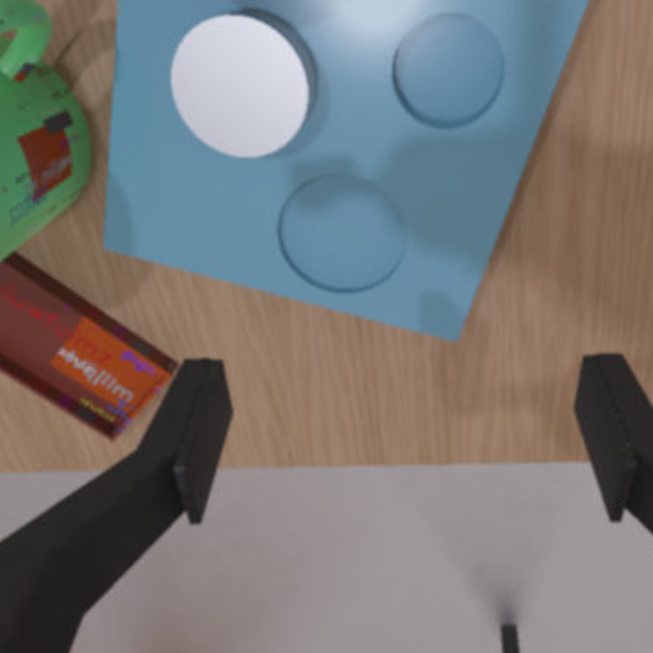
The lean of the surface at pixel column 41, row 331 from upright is 90 deg.
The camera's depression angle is 57 deg.
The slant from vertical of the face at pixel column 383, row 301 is 90 deg.
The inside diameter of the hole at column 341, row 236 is 2 inches.
